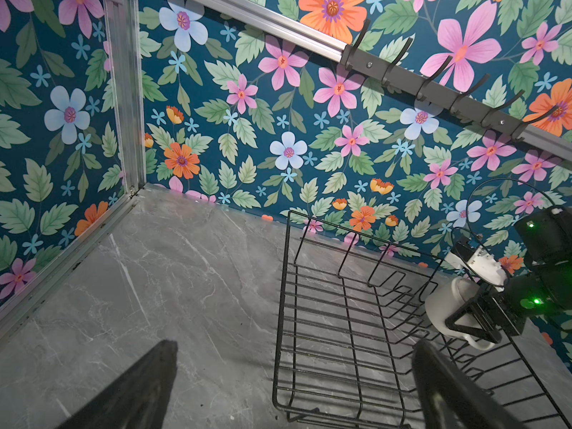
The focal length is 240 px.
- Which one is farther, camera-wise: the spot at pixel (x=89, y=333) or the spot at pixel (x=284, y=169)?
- The spot at pixel (x=284, y=169)
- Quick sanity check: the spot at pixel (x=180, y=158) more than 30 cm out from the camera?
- Yes
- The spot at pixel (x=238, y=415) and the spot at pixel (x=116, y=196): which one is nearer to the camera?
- The spot at pixel (x=238, y=415)
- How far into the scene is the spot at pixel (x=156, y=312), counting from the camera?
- 39.6 cm
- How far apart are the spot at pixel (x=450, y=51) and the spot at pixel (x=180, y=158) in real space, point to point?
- 61.2 cm
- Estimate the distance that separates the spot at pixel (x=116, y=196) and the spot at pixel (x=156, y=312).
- 35.6 cm
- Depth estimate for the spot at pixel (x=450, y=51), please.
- 43.8 cm
